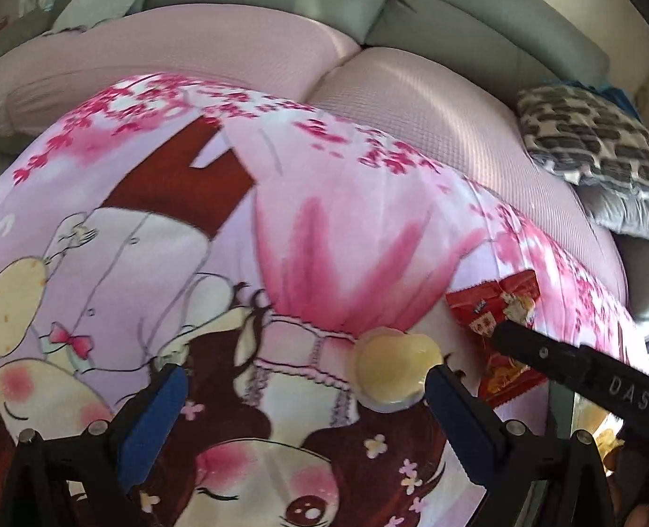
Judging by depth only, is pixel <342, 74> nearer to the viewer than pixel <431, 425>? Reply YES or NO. NO
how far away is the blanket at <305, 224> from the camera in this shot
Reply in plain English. 17.2 cm, roughly.
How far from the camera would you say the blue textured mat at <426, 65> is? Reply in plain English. I can't tell, because I don't see any blue textured mat.
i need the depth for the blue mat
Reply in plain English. The camera can't see the blue mat from here.
